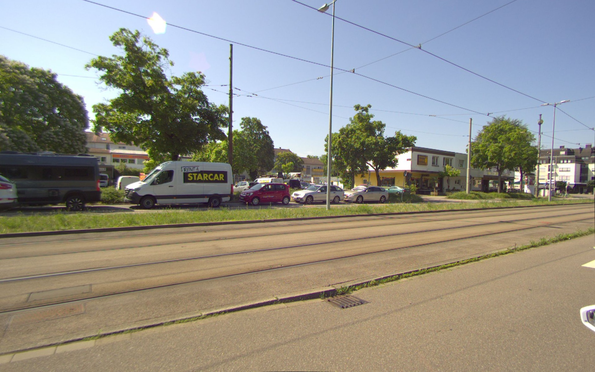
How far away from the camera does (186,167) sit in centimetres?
1740

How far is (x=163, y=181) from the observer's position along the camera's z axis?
54.8ft

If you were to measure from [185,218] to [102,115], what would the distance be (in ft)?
45.7

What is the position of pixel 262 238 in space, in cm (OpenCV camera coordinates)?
(-95, 125, 788)

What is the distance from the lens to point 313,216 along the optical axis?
1260cm

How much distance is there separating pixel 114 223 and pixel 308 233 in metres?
5.51

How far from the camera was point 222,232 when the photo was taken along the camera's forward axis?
8439mm

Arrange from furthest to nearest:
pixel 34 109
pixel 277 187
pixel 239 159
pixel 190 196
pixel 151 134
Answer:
pixel 239 159 → pixel 34 109 → pixel 277 187 → pixel 151 134 → pixel 190 196

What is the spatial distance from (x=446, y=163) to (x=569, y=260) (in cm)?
4367

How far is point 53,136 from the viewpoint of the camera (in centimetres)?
3240

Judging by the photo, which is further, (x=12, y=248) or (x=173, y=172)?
(x=173, y=172)

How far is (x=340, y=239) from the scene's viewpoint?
8047 mm

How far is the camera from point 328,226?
9980mm

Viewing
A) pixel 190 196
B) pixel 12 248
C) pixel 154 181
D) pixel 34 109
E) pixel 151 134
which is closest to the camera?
pixel 12 248

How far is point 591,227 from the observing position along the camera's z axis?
12558 millimetres

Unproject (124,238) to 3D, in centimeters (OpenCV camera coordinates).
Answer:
(-423, 117, 735)

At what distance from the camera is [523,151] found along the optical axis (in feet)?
142

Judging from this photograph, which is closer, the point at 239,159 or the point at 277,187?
the point at 277,187

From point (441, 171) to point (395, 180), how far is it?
22.7ft

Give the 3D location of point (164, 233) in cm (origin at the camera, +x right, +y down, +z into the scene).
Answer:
(-367, 119, 826)

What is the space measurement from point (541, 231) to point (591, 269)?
5.32 meters

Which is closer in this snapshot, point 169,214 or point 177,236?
point 177,236

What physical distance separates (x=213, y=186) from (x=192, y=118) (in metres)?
4.32
